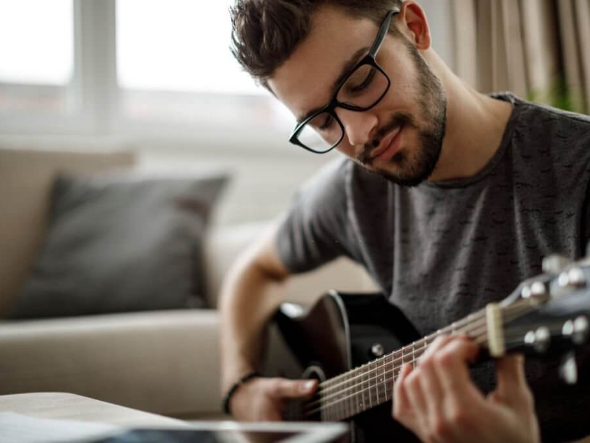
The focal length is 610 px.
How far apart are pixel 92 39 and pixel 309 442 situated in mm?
2590

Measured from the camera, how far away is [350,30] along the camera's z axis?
35.4 inches

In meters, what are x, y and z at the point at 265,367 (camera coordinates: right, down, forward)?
(-0.07, 0.34, 1.40)

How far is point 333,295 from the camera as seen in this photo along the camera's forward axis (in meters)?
1.14

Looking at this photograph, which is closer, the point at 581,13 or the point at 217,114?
the point at 581,13

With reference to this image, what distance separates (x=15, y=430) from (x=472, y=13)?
3.79 feet

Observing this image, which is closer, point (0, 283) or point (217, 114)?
point (0, 283)

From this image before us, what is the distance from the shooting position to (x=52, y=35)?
2678 mm

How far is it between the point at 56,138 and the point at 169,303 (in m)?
1.29

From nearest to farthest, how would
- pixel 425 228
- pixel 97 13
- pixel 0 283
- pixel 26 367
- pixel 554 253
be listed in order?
1. pixel 554 253
2. pixel 425 228
3. pixel 26 367
4. pixel 0 283
5. pixel 97 13

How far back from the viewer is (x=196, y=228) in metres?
1.87

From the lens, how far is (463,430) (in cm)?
60

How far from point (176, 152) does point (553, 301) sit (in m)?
2.32

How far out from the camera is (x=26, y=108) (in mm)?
2632

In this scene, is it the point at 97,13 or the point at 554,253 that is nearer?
the point at 554,253

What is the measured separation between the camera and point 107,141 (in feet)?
8.75

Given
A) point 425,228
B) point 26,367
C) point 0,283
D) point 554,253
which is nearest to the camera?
point 554,253

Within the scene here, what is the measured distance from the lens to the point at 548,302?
0.55 m

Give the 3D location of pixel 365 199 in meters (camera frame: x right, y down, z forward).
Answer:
(0.13, -0.04, 1.16)

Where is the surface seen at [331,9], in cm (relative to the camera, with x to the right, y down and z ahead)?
(5, -32, 91)

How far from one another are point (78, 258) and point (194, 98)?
130 cm

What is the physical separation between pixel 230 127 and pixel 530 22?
67.9 inches

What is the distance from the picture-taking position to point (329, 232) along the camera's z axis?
1280 millimetres
